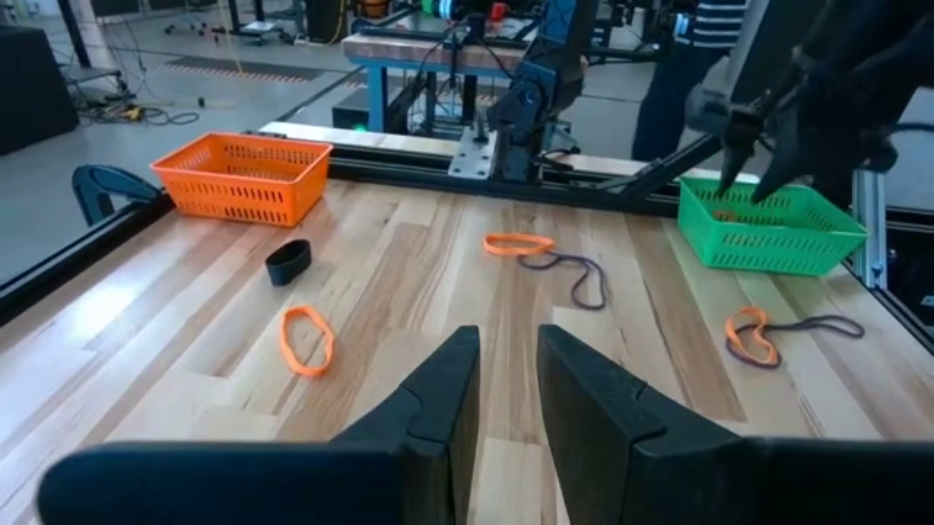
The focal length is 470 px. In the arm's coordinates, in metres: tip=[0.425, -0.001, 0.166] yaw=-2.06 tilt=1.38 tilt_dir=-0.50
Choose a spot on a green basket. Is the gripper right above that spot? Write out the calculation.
Green basket: pixel (790, 234)
Spot straight below the gripper: below the image
Offset right in the image: about 0.299 m
Offset up in the image: about 0.315 m
Image right, in the arm's axes = (cos(yaw), sin(yaw)) = (cos(-2.06), sin(-2.06)) = (-0.470, -0.883)
Image up, in the arm's axes = (-sin(yaw), cos(yaw)) = (0.883, -0.470)
Move = offset right * image right + offset up * image up = 0.299 * (-0.470, -0.883) + 0.315 * (0.883, -0.470) = (0.138, -0.412) m
Target = tip + move = (0.425, -0.001) + (0.138, -0.412) = (0.563, -0.413) m
Length of the move = sqrt(0.138^2 + (-0.412)^2) = 0.434 m
Lined up (within 0.02 m)? 0.434 >= 0.02, so no
